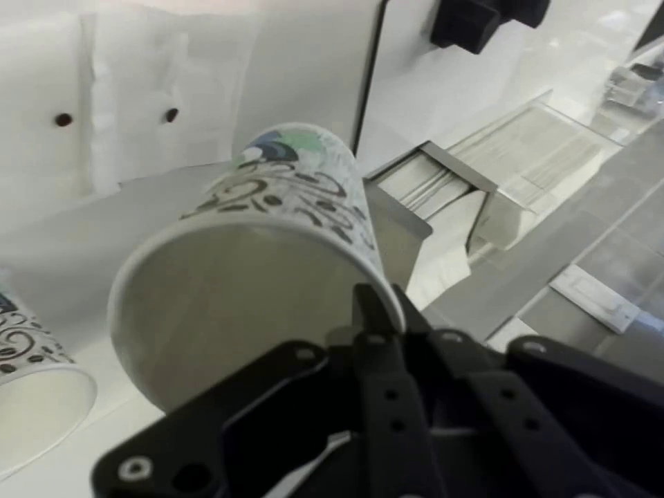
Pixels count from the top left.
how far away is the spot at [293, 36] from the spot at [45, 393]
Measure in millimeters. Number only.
300

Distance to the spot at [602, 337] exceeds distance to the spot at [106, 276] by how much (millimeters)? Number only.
313

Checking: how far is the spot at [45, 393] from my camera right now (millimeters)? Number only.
287

